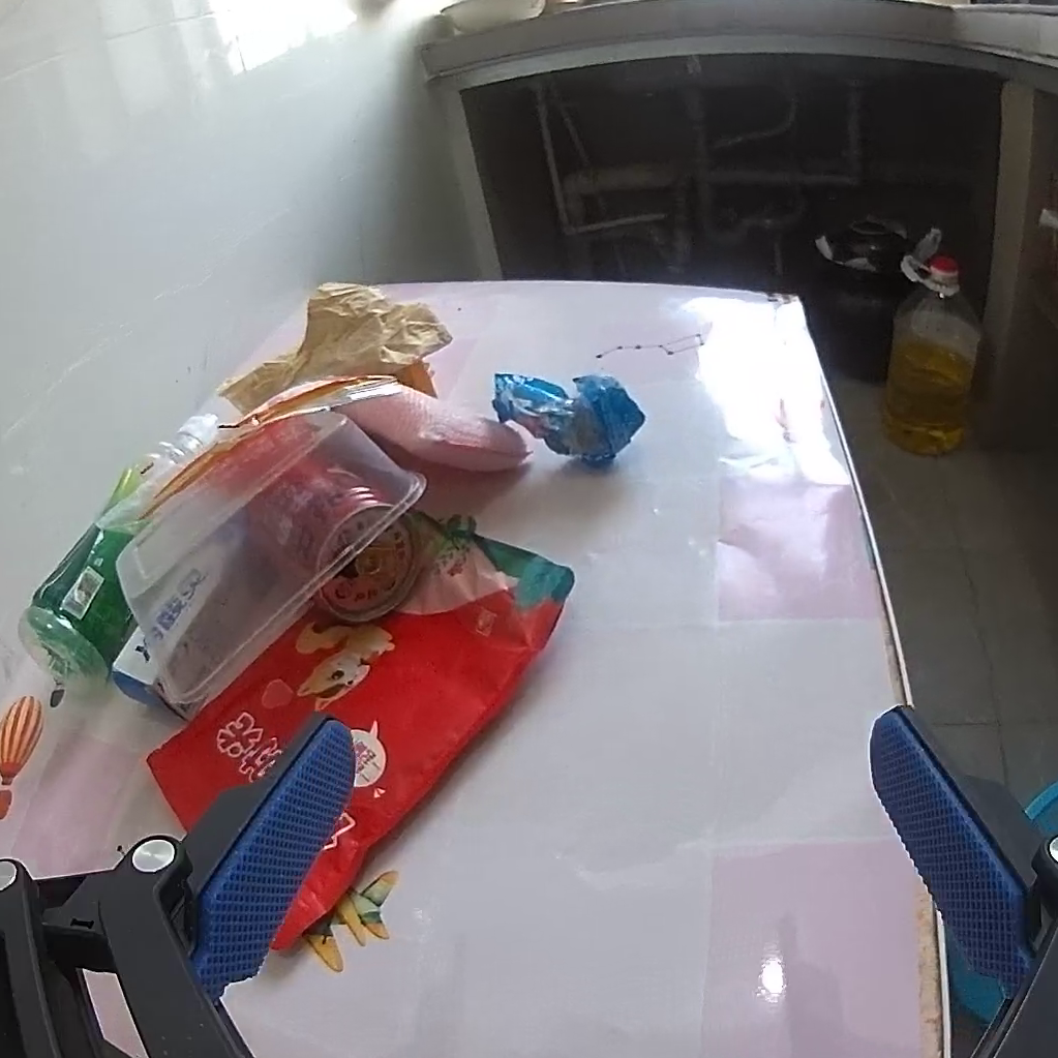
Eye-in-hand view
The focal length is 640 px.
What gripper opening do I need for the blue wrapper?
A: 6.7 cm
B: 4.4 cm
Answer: B
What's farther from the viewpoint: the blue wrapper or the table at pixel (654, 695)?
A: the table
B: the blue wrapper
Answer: B
